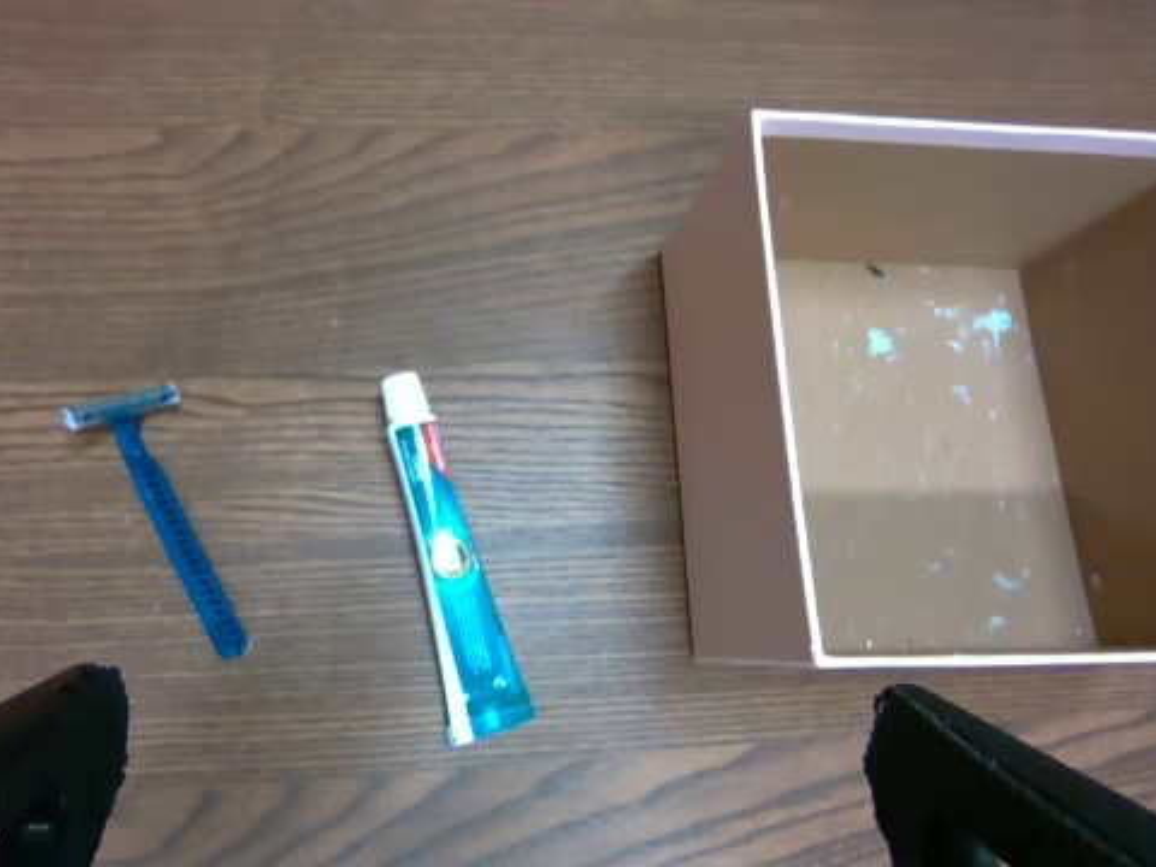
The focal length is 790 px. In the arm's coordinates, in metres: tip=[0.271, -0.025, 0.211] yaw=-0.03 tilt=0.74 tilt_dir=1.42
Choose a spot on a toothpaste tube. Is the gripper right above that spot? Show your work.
Toothpaste tube: at (487, 699)
Going straight down, the gripper lands at: (426, 676)
Gap right in the image ~ 0.023 m
Gap up in the image ~ -0.008 m
Image right, in the arm's axes = (cos(yaw), sin(yaw)) = (cos(-0.03), sin(-0.03)) = (1.000, -0.030)
Image up, in the arm's axes = (-sin(yaw), cos(yaw)) = (0.030, 1.000)
Move = gap right * image right + gap up * image up = 0.023 * (1.000, -0.030) + (-0.008) * (0.030, 1.000) = (0.023, -0.009) m
Goal = tip + move = (0.271, -0.025) + (0.023, -0.009) = (0.294, -0.034) m
Distance to move = sqrt(0.023**2 + (-0.009)**2) = 0.025 m
Lined up (within 0.02 m)? 0.025 >= 0.02, so no
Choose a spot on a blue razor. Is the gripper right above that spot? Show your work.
Blue razor: at (119, 410)
Going straight down, the gripper lands at: (426, 676)
Gap right in the image ~ -0.123 m
Gap up in the image ~ 0.097 m
Image right, in the arm's axes = (cos(yaw), sin(yaw)) = (cos(-0.03), sin(-0.03)) = (1.000, -0.030)
Image up, in the arm's axes = (-sin(yaw), cos(yaw)) = (0.030, 1.000)
Move = gap right * image right + gap up * image up = -0.123 * (1.000, -0.030) + 0.097 * (0.030, 1.000) = (-0.120, 0.101) m
Goal = tip + move = (0.271, -0.025) + (-0.120, 0.101) = (0.151, 0.076) m
Distance to move = sqrt((-0.120)**2 + 0.101**2) = 0.157 m
Lined up (within 0.02 m)? 0.157 >= 0.02, so no
